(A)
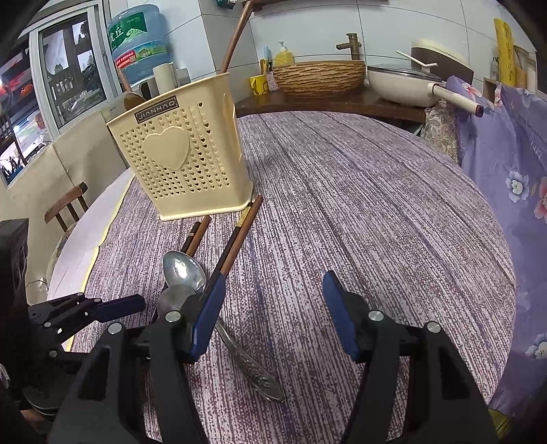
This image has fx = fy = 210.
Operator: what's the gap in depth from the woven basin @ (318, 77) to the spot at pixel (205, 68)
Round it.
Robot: approximately 12 centimeters
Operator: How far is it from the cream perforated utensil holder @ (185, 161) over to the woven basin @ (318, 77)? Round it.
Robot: approximately 61 centimeters
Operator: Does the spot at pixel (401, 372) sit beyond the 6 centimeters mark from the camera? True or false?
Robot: true
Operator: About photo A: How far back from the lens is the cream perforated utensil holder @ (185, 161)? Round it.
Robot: approximately 20 centimeters
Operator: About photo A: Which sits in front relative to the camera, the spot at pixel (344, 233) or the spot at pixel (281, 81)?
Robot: the spot at pixel (344, 233)
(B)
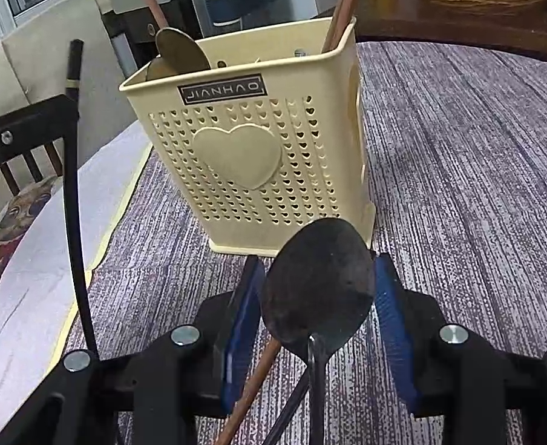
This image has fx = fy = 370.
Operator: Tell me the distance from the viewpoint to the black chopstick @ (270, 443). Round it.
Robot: approximately 18 centimeters
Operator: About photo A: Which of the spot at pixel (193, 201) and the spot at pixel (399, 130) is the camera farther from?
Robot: the spot at pixel (399, 130)
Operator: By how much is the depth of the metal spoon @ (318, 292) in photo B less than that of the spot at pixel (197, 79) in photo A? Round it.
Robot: 63 centimeters
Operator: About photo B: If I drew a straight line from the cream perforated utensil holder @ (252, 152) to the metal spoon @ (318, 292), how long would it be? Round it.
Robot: approximately 12 centimeters
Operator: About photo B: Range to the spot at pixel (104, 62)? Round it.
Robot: approximately 92 centimeters
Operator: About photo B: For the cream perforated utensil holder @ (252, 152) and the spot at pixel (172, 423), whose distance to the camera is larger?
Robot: the cream perforated utensil holder @ (252, 152)
